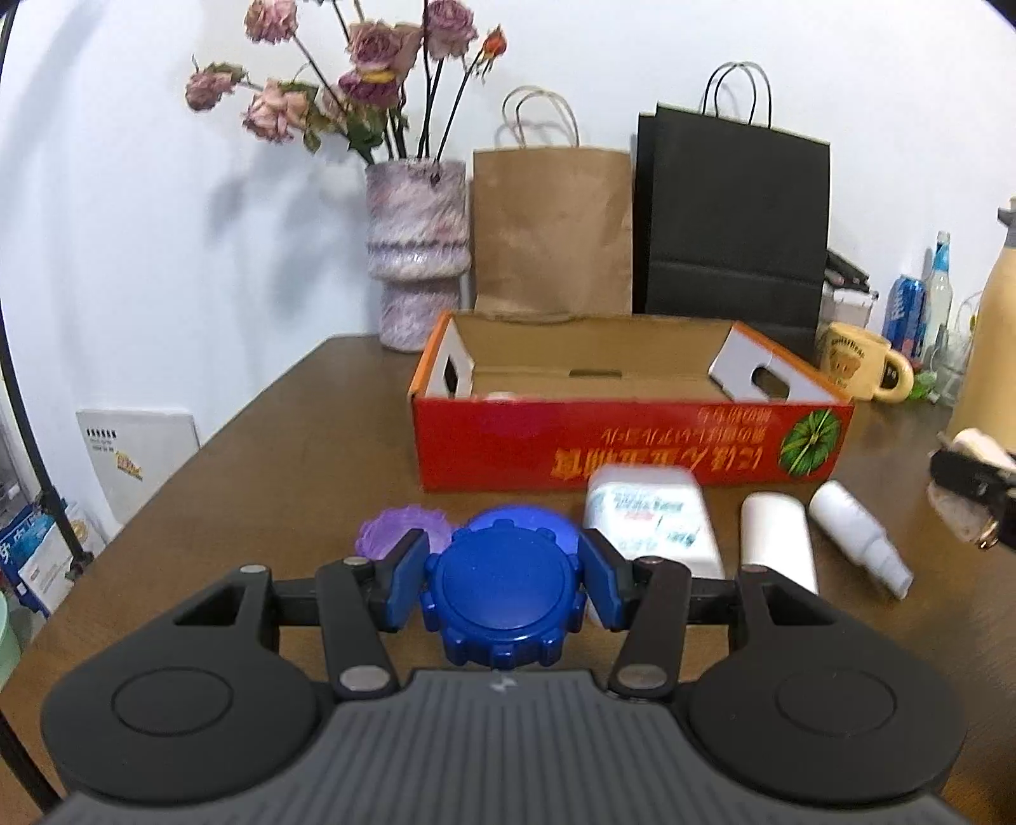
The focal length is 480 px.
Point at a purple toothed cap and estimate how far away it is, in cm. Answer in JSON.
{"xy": [379, 534], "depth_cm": 24.4}
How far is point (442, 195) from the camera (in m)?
0.509
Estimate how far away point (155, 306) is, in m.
0.692
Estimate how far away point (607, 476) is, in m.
0.256
